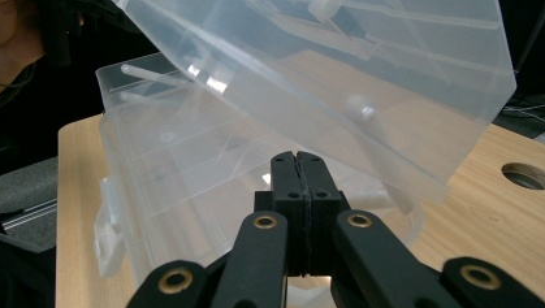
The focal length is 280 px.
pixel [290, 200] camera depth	7.9 centimetres
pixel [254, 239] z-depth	6.4 centimetres
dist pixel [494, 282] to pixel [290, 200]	4.6 centimetres
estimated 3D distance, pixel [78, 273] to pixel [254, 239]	31.5 centimetres
